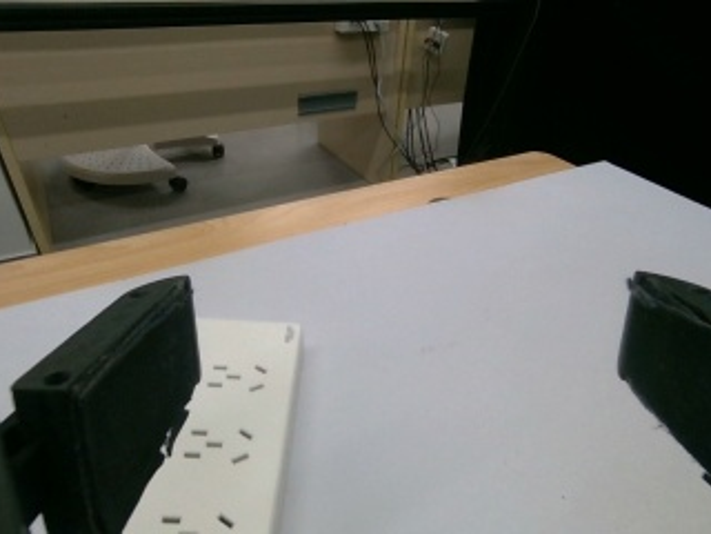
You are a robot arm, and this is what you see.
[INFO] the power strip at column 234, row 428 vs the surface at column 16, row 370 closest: power strip at column 234, row 428
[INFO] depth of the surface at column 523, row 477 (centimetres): 26.2
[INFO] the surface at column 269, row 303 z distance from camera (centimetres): 36.6
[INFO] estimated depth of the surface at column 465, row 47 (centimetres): 165.4
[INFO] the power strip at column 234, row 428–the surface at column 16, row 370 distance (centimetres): 15.9
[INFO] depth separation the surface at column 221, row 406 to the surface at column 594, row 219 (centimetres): 24.9
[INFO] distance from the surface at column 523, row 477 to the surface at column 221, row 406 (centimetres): 16.8
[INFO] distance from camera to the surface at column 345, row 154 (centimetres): 207.4
